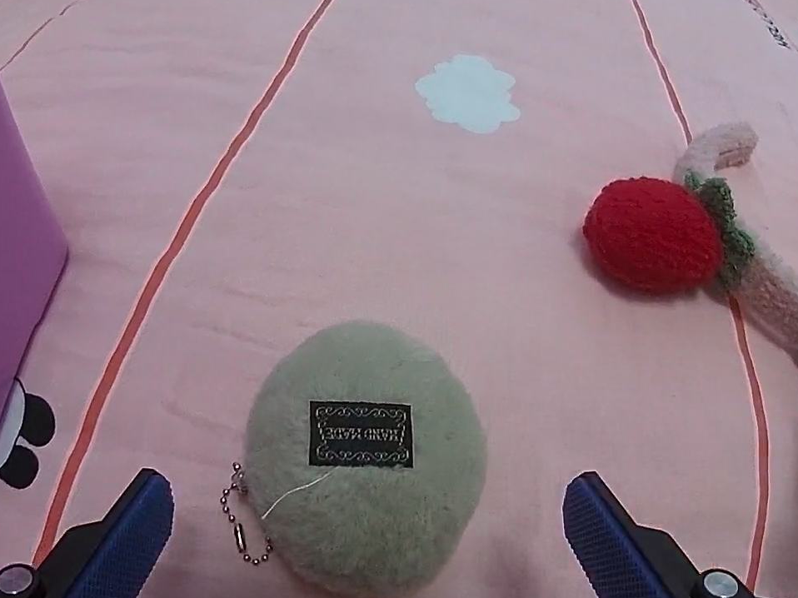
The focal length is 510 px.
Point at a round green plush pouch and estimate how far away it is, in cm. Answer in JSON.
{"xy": [366, 440], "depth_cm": 11.8}
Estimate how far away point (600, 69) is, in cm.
27.9
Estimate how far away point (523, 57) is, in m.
0.277
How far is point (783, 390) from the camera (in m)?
0.171
